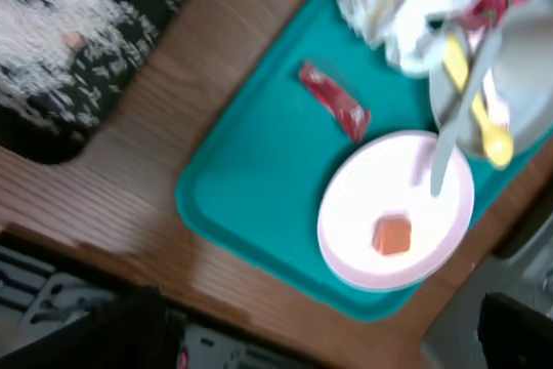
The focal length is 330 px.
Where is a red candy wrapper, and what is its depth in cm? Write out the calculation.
Location: (349, 113)
Edge pixels: (305, 62), (365, 131)
Size in the image = √((365 − 305)² + (131 − 62)²) = 91 px
Real size ≈ 8.5 cm
Depth = focal length × real size / size in the image = 330 × 8.5 / 91 = 30.8 cm
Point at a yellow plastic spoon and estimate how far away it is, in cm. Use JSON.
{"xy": [498, 138], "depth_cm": 35.6}
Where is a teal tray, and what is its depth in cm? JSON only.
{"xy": [277, 147], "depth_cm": 32.1}
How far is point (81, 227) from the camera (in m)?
0.30
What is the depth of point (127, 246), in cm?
31.9
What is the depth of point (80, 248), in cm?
30.8
